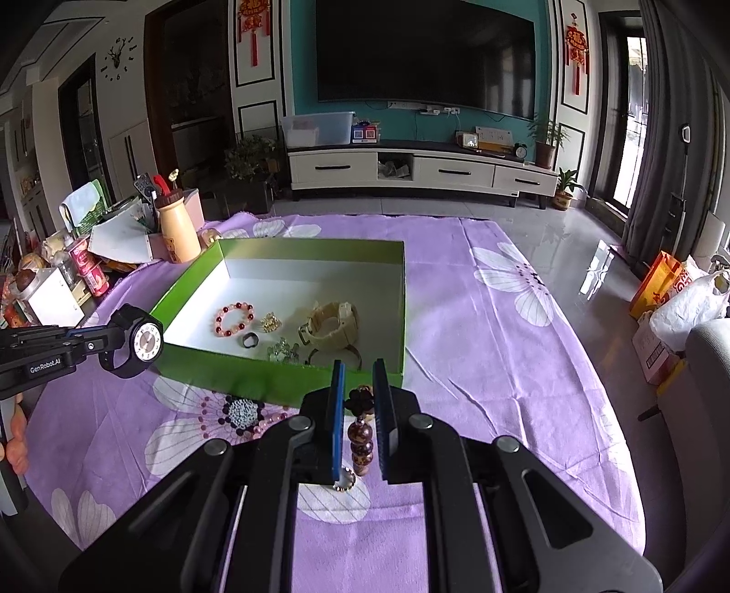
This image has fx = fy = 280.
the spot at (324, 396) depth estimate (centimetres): 9
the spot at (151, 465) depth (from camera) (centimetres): 19
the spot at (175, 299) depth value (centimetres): 30
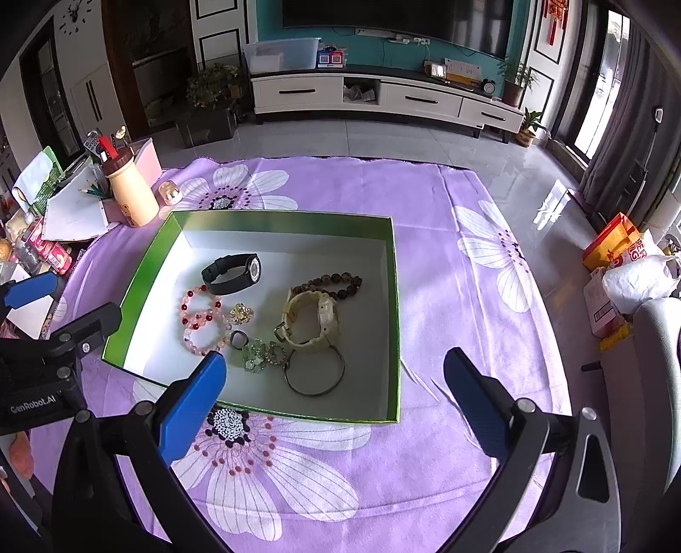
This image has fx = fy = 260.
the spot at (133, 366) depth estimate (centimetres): 22
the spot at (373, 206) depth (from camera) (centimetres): 40
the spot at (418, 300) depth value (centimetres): 31
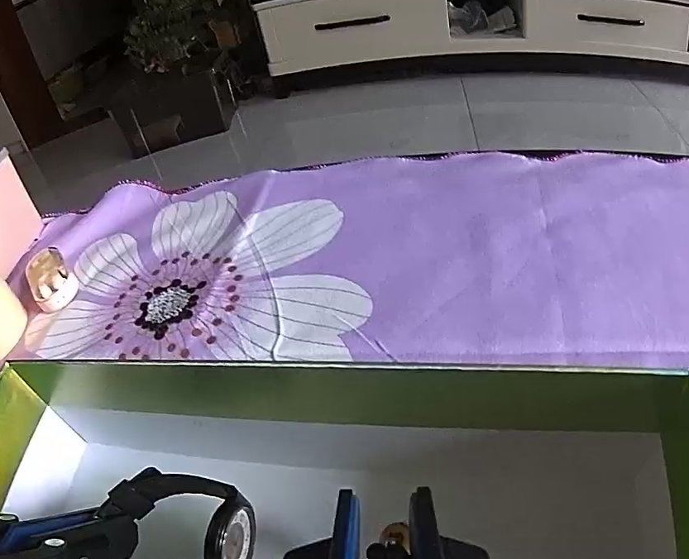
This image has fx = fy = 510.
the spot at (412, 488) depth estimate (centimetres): 19
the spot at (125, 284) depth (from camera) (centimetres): 35
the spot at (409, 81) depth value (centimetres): 168
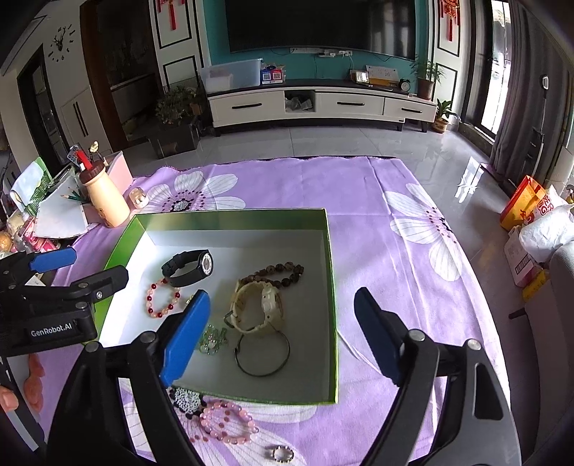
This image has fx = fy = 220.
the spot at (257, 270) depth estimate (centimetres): 29
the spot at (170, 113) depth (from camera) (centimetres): 155
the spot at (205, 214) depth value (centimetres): 27
